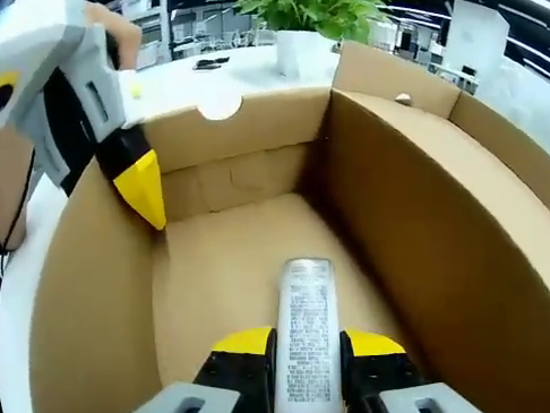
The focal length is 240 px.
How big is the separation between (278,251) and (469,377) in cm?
15.1

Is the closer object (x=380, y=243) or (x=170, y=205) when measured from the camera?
(x=380, y=243)

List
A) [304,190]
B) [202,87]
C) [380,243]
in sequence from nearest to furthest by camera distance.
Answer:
1. [380,243]
2. [304,190]
3. [202,87]

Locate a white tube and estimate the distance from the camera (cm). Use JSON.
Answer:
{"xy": [306, 344], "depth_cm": 9.0}

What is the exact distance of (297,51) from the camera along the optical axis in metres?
0.486

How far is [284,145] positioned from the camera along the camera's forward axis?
6.76 inches

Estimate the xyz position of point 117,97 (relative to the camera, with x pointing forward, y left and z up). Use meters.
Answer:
(0.096, 0.084, 0.058)

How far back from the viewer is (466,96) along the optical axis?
0.549 feet

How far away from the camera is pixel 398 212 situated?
122mm

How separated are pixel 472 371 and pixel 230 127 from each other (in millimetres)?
206

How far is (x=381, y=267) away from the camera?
0.469 ft

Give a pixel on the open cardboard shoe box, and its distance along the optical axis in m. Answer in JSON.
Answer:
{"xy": [450, 242], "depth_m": 0.088}

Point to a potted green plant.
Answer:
(309, 5)

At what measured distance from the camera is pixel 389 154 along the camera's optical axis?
0.396ft

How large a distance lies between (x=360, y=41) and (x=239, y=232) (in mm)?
535

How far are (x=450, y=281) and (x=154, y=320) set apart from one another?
6.92 inches

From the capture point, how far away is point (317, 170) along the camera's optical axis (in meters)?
0.201

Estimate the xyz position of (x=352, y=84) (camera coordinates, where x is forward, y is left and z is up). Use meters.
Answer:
(0.156, -0.056, 0.093)

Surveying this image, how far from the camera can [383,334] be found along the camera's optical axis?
0.383ft

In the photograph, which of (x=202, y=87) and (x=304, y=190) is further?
(x=202, y=87)
